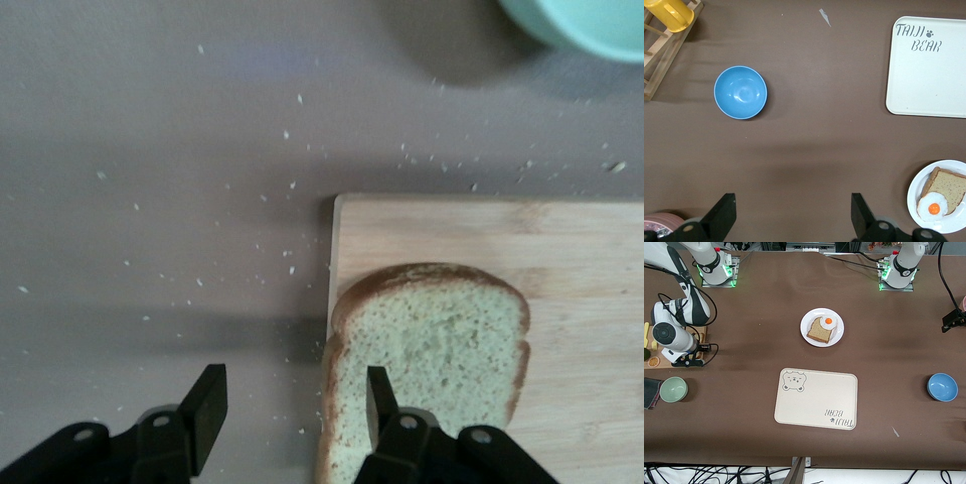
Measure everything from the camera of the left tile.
**Question:** Work out which of the wooden cutting board located at (x=574, y=253) and pixel (x=162, y=413) is closer to the camera.
**Answer:** pixel (x=162, y=413)

**Question:** Give the depth of pixel (x=86, y=258) relative to the camera.
**Answer:** 18.7 centimetres

**Question:** So how far is pixel (x=114, y=326) from the wooden cutting board located at (x=574, y=253)?
**Answer:** 24.6 centimetres

**Question:** Give me the depth of pixel (x=114, y=326).
**Answer:** 20.1 centimetres

**Question:** does pixel (x=277, y=255) exceed 9 centimetres in distance from the camera
**Answer:** yes

**Question:** What's the distance from my viewpoint to pixel (x=6, y=265)?
**Answer:** 18.3 centimetres

**Question:** What distance is pixel (x=234, y=292) from the camera at?
**Answer:** 20.3 centimetres

